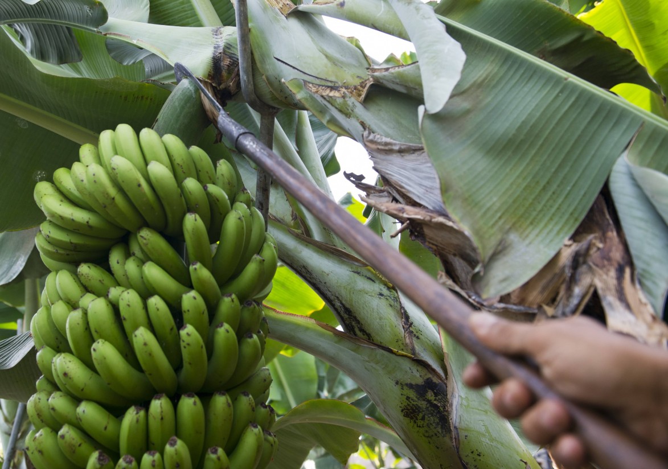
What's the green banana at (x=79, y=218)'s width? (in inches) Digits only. 1.5
